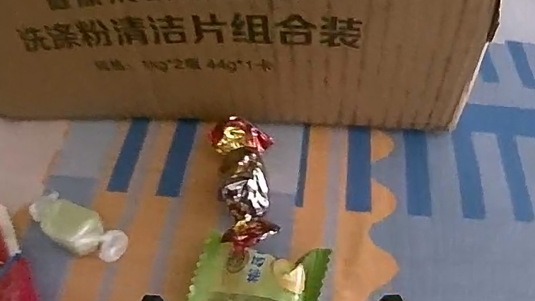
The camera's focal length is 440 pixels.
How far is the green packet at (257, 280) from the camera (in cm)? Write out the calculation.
Physical size ≈ 4.0 cm
Edges: (196, 267), (319, 295)
Size in the image = √((319 − 196)² + (295 − 267)²) = 126 px
Distance = focal length × physical size / size in the image = 440 × 4.0 / 126 = 14.0 cm
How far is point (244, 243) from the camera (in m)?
0.140
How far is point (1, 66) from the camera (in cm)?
16.3
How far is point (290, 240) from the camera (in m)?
0.158
